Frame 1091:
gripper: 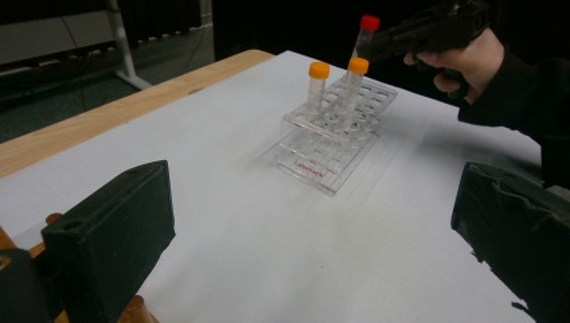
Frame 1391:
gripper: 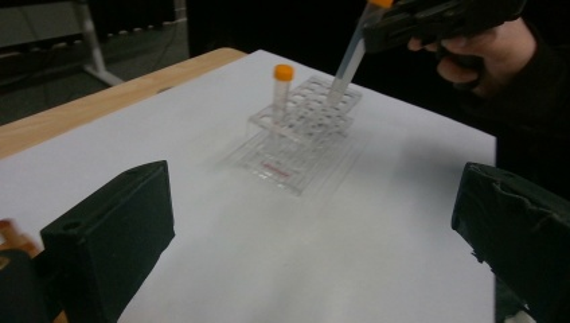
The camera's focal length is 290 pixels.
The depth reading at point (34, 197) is 0.287 metres.
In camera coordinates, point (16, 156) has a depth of 0.323 metres.
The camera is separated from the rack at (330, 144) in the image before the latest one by 0.324 metres.
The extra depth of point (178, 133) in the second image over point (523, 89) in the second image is 0.094 metres.
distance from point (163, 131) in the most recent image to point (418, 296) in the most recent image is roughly 0.354 metres
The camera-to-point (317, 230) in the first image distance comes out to 0.291 metres.
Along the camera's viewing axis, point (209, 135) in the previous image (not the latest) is 0.395 metres out.
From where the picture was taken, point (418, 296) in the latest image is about 0.263 metres away.
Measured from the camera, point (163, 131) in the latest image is 0.394 metres away.
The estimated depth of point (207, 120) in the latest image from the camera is 0.426 metres.
